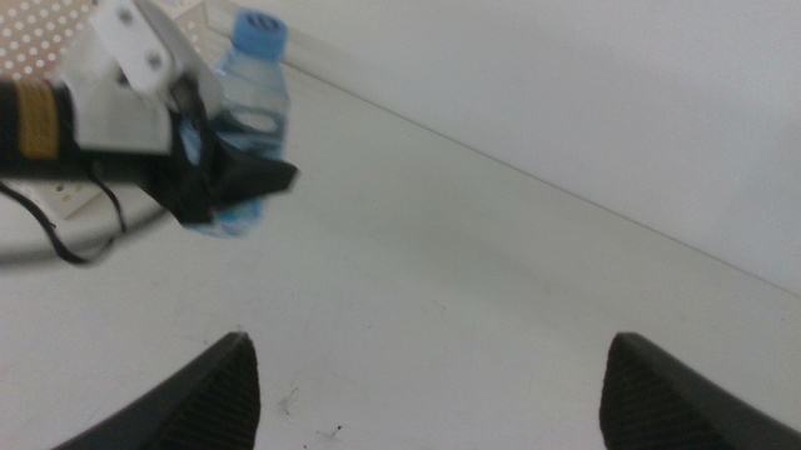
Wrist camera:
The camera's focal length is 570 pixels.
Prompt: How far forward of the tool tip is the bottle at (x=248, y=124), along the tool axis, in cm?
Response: Around 25.0 centimeters to go.

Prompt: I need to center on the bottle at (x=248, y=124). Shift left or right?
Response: Hmm, left.

